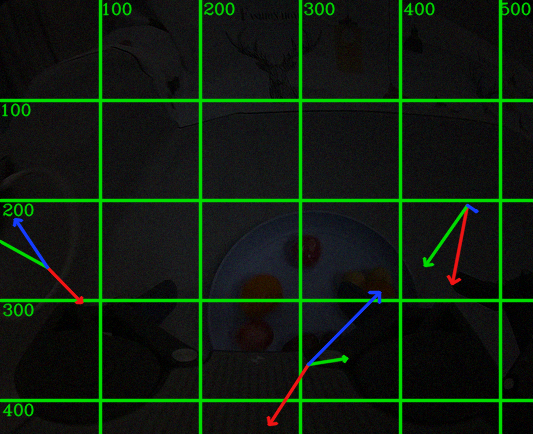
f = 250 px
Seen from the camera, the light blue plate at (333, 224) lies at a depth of 249 millimeters.
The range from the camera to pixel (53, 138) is 150 millimeters.
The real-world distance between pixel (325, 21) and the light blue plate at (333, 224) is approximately 422 millimeters.
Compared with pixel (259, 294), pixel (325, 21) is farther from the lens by 159 millimeters.
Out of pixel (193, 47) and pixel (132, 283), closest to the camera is pixel (132, 283).
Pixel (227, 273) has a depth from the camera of 224 millimeters.
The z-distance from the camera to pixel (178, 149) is 334 millimeters.
